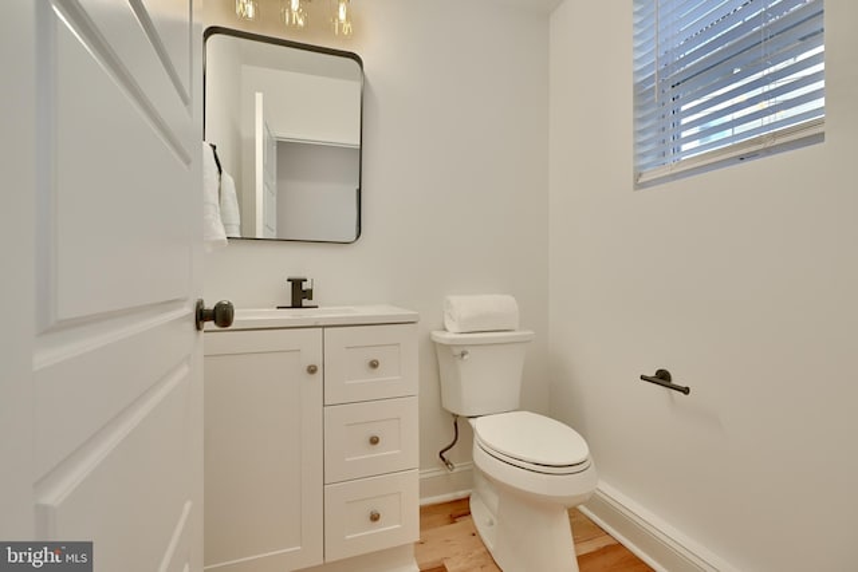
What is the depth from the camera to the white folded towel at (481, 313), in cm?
161.7
